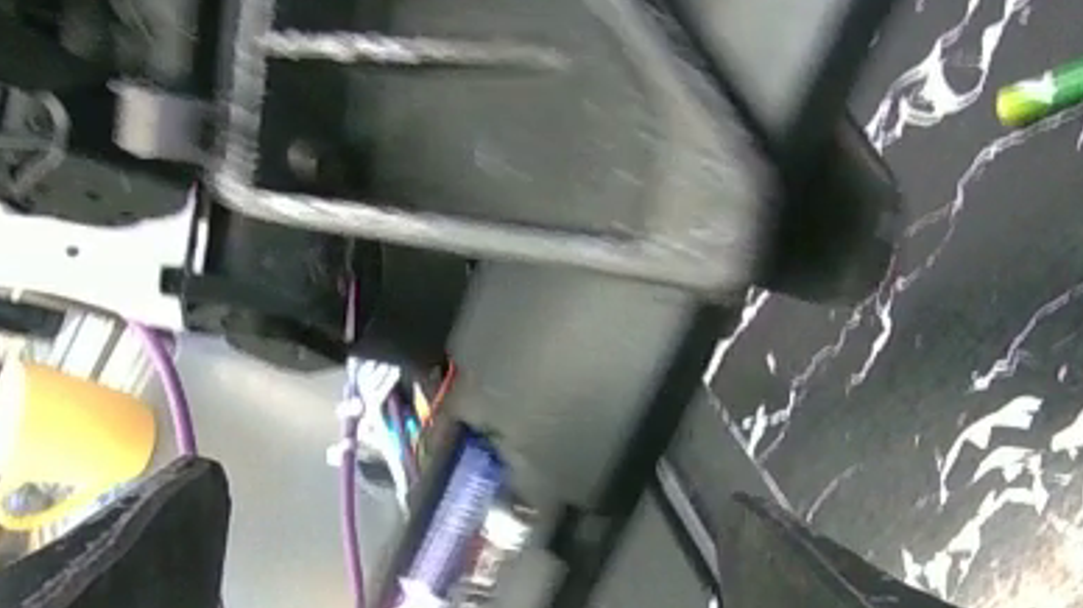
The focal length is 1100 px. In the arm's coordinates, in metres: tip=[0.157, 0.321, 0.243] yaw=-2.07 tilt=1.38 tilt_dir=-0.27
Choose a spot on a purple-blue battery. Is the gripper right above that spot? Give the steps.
Purple-blue battery: at (420, 601)
Where the gripper would land: (474, 527)
Offset right in the image ~ -0.017 m
Offset up in the image ~ -0.007 m
Image right, in the arm's axes = (cos(yaw), sin(yaw)) = (cos(-2.07), sin(-2.07)) = (-0.479, -0.878)
Image up, in the arm's axes = (-sin(yaw), cos(yaw)) = (0.878, -0.479)
Move = offset right * image right + offset up * image up = -0.017 * (-0.479, -0.878) + (-0.007) * (0.878, -0.479) = (0.002, 0.018) m
Goal = tip + move = (0.157, 0.321) + (0.002, 0.018) = (0.159, 0.339) m
Length of the move = sqrt(0.002**2 + 0.018**2) = 0.018 m
Lined up (within 0.02 m)? 0.018 < 0.02, so yes
